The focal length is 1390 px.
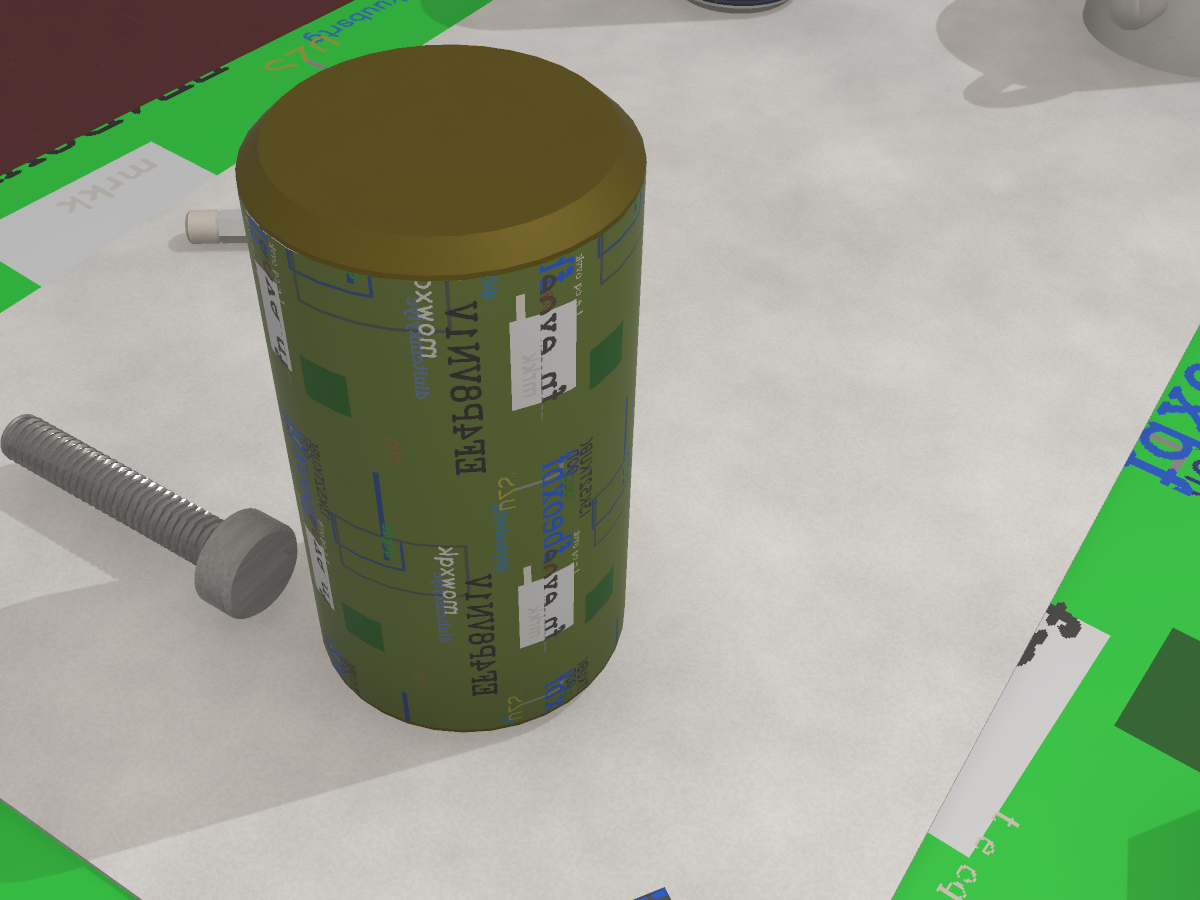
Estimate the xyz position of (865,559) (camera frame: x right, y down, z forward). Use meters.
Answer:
(0.062, 0.025, 0.321)

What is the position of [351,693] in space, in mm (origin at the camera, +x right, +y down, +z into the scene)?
(-52, 51, 291)

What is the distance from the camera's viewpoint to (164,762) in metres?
0.278

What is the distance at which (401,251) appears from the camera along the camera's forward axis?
201mm

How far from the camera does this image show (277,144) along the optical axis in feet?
0.715

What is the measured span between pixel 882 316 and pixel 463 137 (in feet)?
0.638

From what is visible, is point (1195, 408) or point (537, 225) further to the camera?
point (1195, 408)

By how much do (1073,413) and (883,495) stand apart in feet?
0.203

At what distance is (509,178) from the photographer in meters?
0.212

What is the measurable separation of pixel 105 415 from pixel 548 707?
0.148m

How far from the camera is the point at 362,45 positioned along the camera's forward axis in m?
0.496

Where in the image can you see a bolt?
(220, 549)

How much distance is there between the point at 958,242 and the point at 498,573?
8.81 inches

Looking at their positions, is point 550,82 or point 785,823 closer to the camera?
point 550,82

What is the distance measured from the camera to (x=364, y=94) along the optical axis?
0.230 m

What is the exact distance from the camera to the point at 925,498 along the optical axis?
336 mm

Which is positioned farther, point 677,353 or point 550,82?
point 677,353

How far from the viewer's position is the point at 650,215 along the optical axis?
1.379 feet
